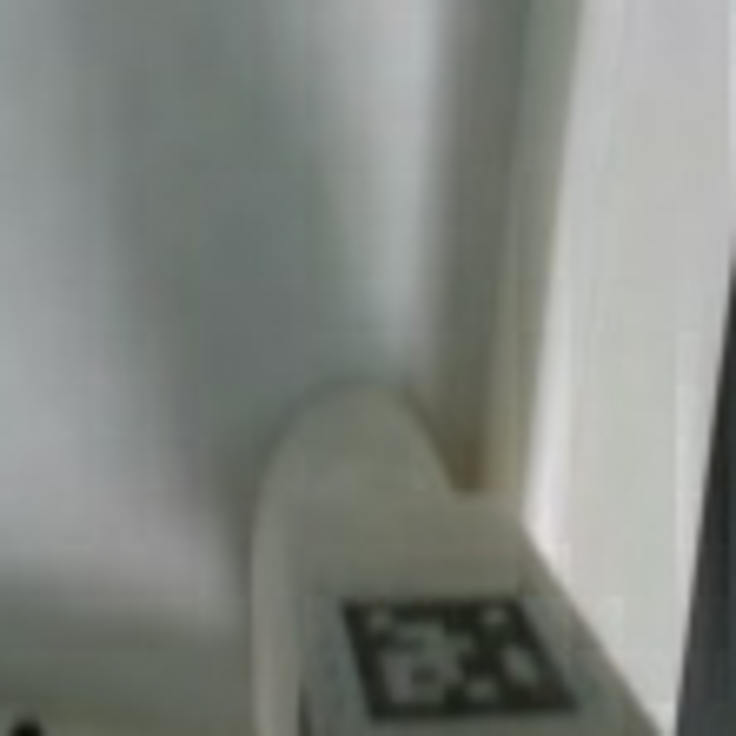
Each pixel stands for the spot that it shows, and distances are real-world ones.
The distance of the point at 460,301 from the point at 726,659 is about six centimetres.
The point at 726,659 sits nineteen centimetres from the camera.
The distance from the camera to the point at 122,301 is sixteen centimetres.
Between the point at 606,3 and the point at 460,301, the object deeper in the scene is the point at 460,301.
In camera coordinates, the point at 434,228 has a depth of seventeen centimetres.
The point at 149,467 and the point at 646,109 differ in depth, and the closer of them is the point at 646,109.
